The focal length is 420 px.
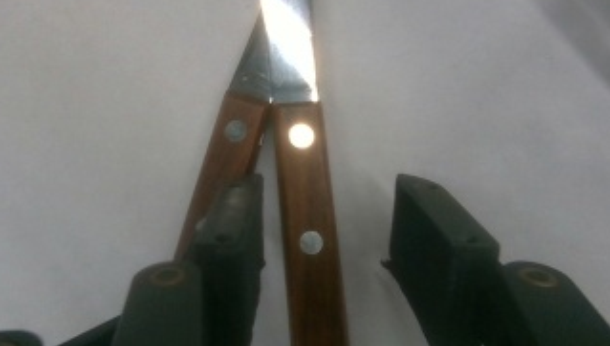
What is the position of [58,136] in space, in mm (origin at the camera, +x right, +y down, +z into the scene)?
(-74, -11, 122)

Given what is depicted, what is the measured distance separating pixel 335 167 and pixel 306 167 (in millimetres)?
14

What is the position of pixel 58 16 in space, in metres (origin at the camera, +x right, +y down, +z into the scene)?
(-0.075, -0.048, 0.124)

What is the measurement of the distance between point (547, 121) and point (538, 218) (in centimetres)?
2.8

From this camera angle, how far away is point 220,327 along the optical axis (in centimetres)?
7.1

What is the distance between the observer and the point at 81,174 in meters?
0.122

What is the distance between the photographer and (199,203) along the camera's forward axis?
0.110 meters

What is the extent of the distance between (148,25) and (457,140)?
98 mm

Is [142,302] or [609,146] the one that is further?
[609,146]

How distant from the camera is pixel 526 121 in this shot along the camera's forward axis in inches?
4.76

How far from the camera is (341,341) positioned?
10.8cm

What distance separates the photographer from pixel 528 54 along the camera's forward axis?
0.122 m

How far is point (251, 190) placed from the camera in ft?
0.314

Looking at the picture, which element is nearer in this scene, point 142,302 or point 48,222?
point 142,302

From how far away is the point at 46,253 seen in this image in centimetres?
12.1

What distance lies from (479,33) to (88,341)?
12.3 cm

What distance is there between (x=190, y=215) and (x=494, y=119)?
3.51 inches

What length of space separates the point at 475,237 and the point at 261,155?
6.5cm

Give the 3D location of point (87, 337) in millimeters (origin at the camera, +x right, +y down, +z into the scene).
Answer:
(-34, 26, 63)

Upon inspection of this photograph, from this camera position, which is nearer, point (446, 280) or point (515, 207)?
point (446, 280)

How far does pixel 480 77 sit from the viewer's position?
12.2 cm
